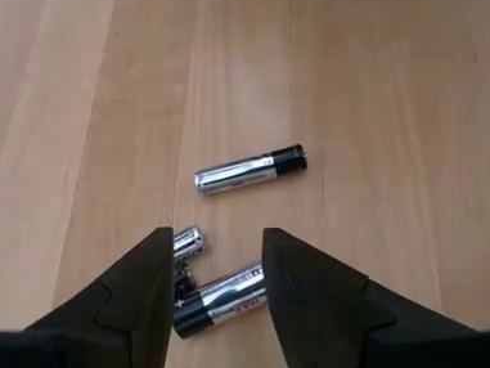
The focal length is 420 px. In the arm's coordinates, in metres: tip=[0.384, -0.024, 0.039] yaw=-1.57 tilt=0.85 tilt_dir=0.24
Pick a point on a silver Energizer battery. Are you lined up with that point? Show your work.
Silver Energizer battery: at (225, 299)
Where the gripper would land if lowered vertically: (246, 279)
Error right in the image: about -0.007 m
Error up in the image: about -0.006 m
Image right, in the arm's axes = (cos(yaw), sin(yaw)) = (cos(-1.57), sin(-1.57)) = (0.001, -1.000)
Image up, in the arm's axes = (-sin(yaw), cos(yaw)) = (1.000, 0.001)
Move = error right * image right + error up * image up = -0.007 * (0.001, -1.000) + (-0.006) * (1.000, 0.001) = (-0.006, 0.007) m
Target = tip + move = (0.384, -0.024) + (-0.006, 0.007) = (0.378, -0.017) m
Length of the move = sqrt((-0.006)^2 + 0.007^2) = 0.009 m
Lined up (within 0.02 m)? 0.009 < 0.02, so yes
